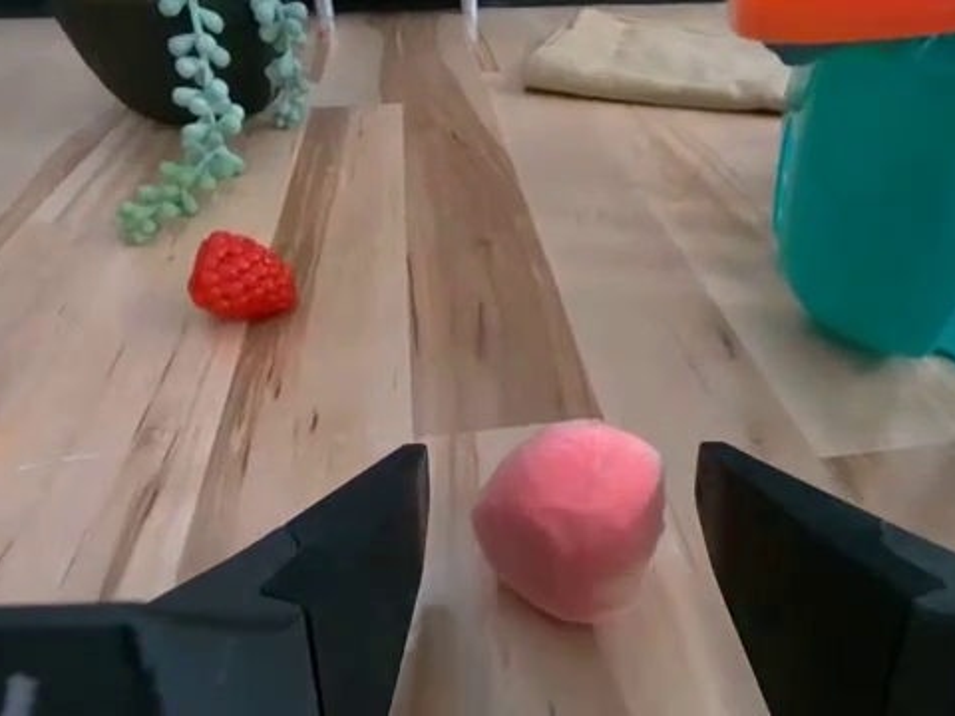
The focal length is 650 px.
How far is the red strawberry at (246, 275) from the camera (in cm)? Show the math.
True span ≈ 2.1 cm
Endpoints: (235, 319), (256, 242)
Span in pixels = √((256 - 235)² + (319 - 242)²) = 80 px
Depth = focal length · true span / span in pixels = 650 · 2.1 / 80 = 17.1 cm
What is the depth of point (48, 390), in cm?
15.2
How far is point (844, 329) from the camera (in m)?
0.161
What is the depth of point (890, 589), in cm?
6.1
